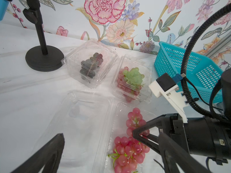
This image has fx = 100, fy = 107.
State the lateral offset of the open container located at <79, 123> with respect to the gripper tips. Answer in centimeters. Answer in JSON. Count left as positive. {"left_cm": 8.4}
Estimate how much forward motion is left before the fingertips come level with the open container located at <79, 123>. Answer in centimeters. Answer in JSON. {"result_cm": 12.0}
